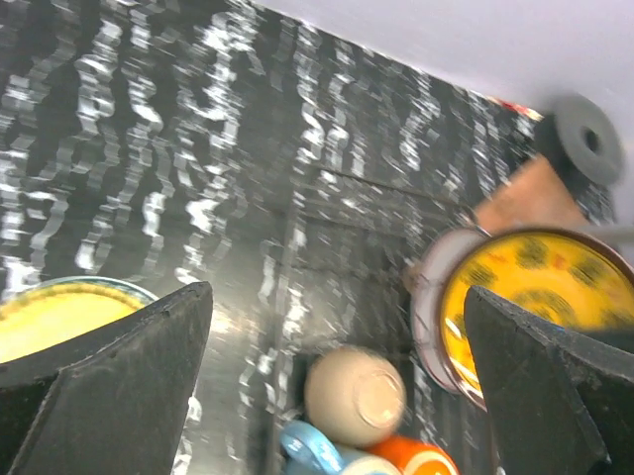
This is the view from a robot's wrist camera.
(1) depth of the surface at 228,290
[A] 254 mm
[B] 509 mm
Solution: B
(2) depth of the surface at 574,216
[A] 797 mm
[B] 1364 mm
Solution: A
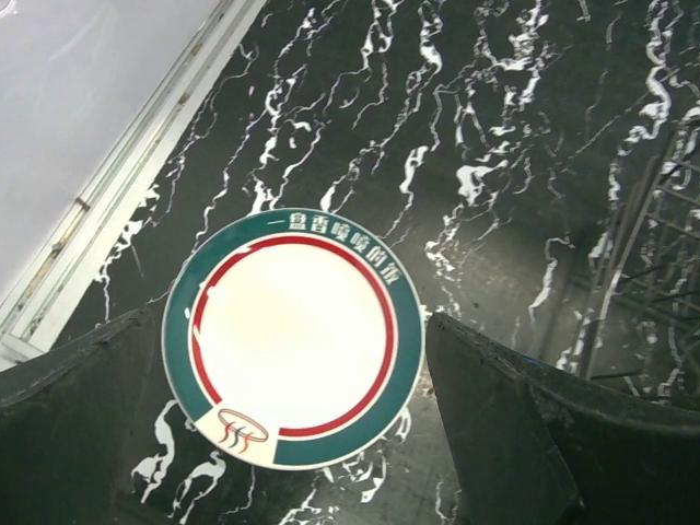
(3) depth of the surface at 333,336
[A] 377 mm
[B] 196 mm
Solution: A
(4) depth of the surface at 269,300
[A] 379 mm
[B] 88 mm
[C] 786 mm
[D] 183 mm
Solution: A
